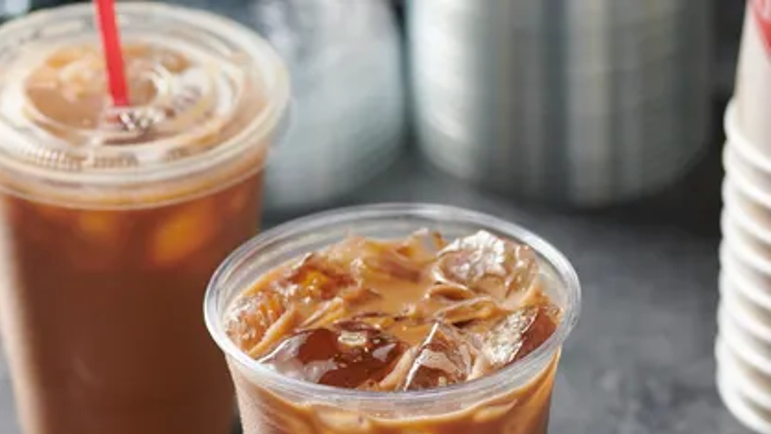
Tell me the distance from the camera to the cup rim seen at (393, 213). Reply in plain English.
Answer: It's 72.9 cm away.
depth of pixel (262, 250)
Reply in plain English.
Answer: Its depth is about 71.6 cm.
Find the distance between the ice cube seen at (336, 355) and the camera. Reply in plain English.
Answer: Approximately 66.7 cm.
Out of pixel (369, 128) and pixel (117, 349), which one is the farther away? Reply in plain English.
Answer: Pixel (369, 128), it's more distant.
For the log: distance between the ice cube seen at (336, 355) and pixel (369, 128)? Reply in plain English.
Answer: Estimated: 25.5 cm.
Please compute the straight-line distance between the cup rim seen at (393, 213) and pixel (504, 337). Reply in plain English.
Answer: Close to 7.0 cm.
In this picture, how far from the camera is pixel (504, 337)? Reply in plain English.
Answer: That's 67.1 cm.
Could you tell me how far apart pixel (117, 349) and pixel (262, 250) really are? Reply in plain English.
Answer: About 6.9 cm, straight-line.
